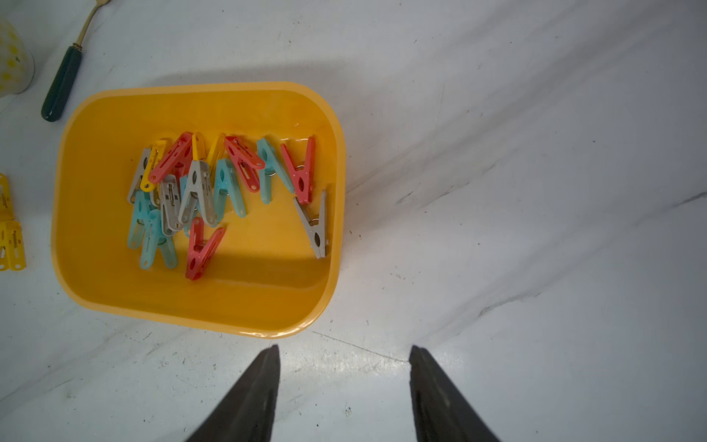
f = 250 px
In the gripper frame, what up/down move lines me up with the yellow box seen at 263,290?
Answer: Shift 7.0 cm down.
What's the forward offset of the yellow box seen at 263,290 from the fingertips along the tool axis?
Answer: About 11.8 cm.
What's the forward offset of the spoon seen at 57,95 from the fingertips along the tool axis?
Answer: About 24.7 cm.
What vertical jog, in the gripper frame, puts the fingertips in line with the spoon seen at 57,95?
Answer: It's 8.1 cm up in the gripper's frame.
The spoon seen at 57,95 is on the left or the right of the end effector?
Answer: Left!
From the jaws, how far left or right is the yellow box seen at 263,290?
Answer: My estimate is 7.9 cm left.
